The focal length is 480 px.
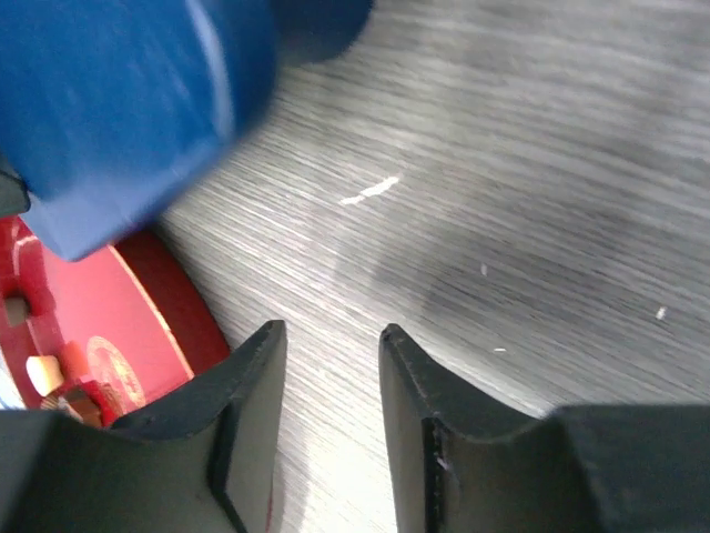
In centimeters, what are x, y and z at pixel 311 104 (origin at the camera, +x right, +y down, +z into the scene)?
(-1.4, -5.1, 15.3)

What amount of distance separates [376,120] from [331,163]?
0.073 ft

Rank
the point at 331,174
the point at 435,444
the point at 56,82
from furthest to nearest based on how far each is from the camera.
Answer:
the point at 331,174 → the point at 56,82 → the point at 435,444

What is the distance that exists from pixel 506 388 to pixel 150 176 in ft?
0.38

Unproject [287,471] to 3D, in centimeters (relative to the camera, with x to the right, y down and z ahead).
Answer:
(-3.3, 10.1, 23.3)

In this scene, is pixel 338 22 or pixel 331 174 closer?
pixel 338 22

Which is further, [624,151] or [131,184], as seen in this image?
[131,184]

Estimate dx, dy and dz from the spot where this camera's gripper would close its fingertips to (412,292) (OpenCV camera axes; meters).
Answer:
(0.026, -0.012, 0.005)

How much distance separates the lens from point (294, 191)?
0.17 meters

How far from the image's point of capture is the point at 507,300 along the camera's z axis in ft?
0.44

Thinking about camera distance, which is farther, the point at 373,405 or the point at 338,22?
the point at 373,405

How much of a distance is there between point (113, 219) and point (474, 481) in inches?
5.40

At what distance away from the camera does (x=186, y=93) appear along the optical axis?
0.10m

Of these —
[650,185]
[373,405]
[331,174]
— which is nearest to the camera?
[650,185]

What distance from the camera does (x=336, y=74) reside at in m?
0.14

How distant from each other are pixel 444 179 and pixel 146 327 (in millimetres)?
202

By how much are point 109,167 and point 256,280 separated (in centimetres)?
7.9

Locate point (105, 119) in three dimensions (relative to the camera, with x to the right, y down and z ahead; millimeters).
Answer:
(-64, -38, 121)

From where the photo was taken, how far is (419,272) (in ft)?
0.49

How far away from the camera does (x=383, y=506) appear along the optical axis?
19.9 cm

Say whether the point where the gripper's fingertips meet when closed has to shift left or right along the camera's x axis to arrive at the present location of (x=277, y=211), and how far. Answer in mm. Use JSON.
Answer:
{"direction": "left", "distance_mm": 21}

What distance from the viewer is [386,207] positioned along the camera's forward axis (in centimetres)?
14.9

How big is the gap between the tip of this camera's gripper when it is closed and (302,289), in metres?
0.04

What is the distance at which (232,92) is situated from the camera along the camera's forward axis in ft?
0.29

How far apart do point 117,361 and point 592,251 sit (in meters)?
0.29

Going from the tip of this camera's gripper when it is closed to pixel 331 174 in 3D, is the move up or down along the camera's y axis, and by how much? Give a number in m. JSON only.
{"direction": "up", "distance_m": 0.050}

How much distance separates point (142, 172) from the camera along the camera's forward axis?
0.404 feet
